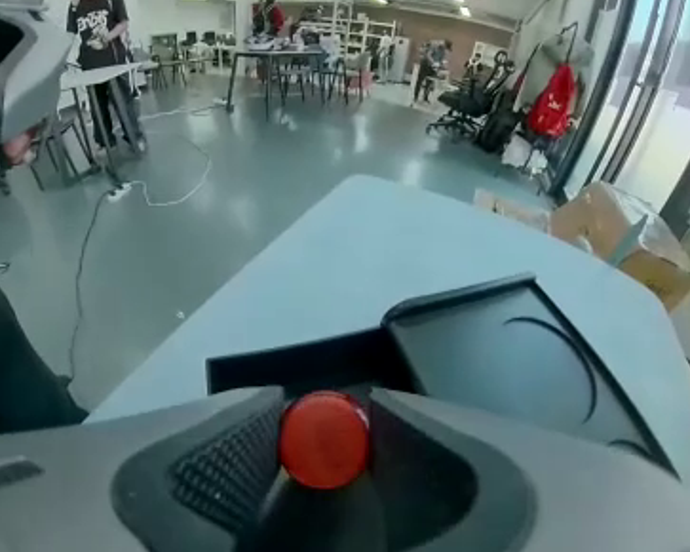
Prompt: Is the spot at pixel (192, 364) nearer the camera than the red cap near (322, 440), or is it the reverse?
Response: The red cap near (322, 440) is nearer the lens.

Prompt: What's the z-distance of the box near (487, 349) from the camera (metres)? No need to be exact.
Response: That's 0.2 metres.

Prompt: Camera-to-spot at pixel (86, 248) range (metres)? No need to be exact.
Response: It's about 1.1 metres away.

